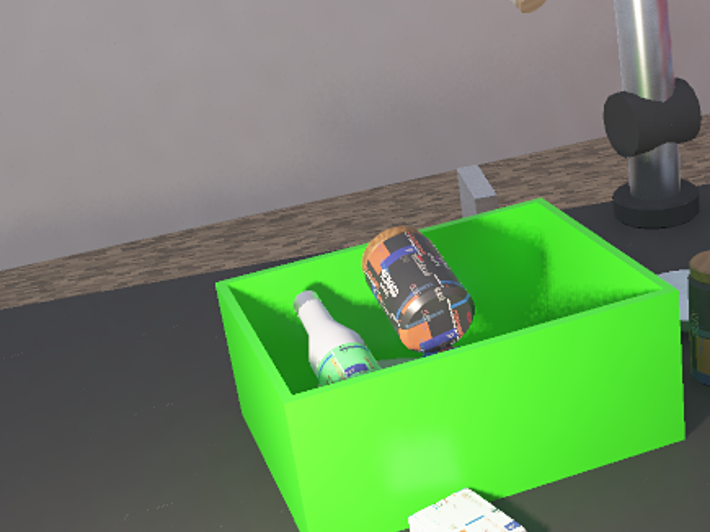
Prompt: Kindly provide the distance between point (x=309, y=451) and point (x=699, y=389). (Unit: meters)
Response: About 0.47 m

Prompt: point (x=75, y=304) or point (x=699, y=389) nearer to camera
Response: Point (x=699, y=389)

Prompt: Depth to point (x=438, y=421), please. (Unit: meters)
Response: About 1.15 m

